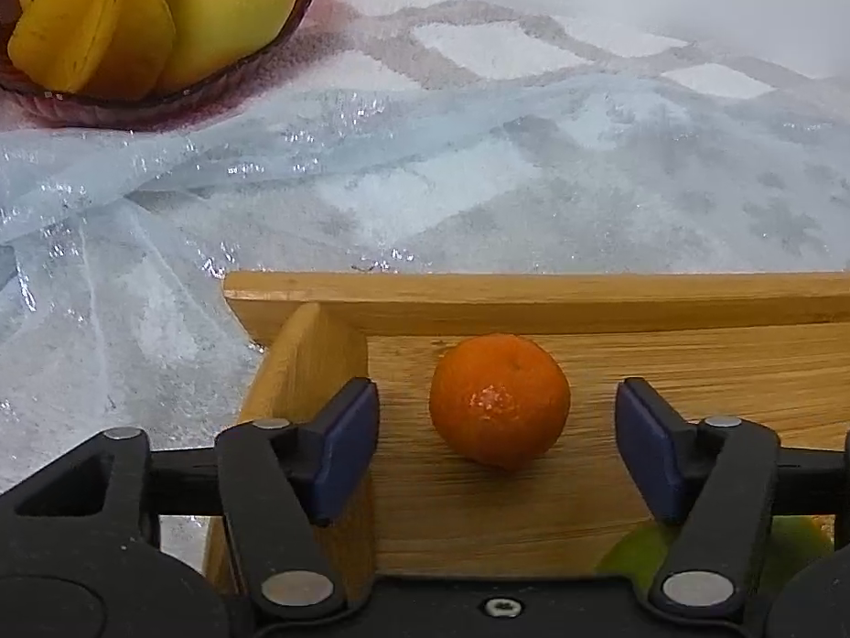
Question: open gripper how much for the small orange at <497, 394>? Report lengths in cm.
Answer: That'd be about 3.6cm.

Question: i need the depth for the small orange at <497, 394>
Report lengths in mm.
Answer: Maybe 166mm.

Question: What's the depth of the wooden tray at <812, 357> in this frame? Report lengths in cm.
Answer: 22.8cm from the camera.

